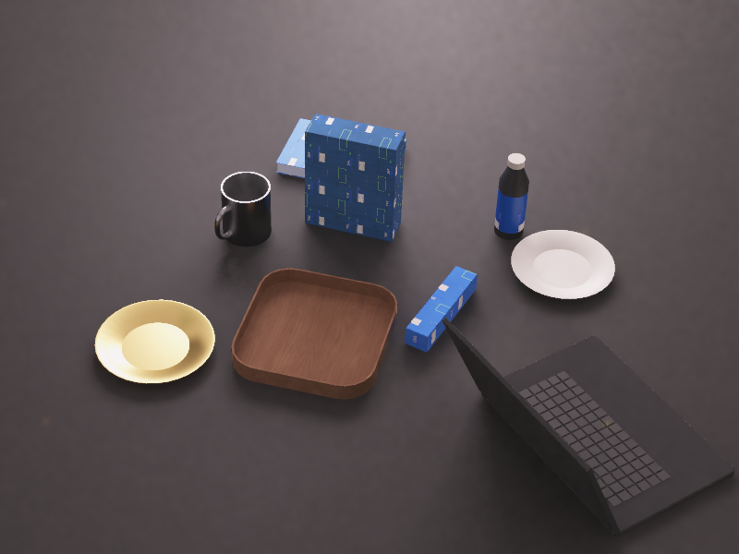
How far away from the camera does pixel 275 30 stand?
329.3cm

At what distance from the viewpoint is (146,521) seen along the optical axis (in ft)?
7.64

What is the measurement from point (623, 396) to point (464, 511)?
13.87 inches

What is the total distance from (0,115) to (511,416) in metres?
1.24

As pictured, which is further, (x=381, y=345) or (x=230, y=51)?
(x=230, y=51)

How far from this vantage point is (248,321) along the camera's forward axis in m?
2.64

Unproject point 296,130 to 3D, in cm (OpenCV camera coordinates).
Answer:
(-14.0, -27.8, 300.1)

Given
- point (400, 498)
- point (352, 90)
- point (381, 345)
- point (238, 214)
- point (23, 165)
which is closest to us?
point (400, 498)

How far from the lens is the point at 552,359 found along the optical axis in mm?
2581

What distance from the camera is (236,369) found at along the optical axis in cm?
255.9

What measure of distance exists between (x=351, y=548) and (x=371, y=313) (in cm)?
49.6

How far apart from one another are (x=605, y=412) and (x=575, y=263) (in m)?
0.36

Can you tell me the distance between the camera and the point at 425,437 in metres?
2.46

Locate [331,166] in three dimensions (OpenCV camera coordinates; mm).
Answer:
(-66, -191, 2732)

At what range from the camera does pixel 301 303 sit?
2.68 meters

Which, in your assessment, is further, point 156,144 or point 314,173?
point 156,144

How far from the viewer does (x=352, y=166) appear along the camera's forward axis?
8.917ft
